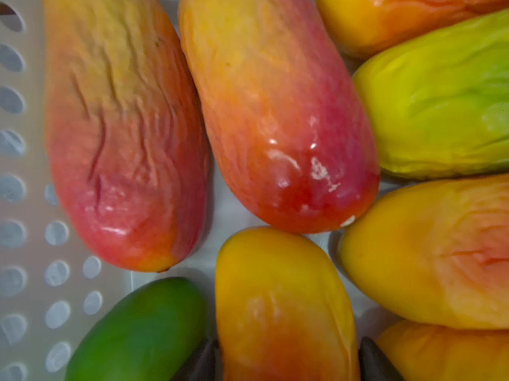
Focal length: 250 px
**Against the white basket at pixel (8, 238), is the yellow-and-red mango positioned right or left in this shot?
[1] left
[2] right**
2

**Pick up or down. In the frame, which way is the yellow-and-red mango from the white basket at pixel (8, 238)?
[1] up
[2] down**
2

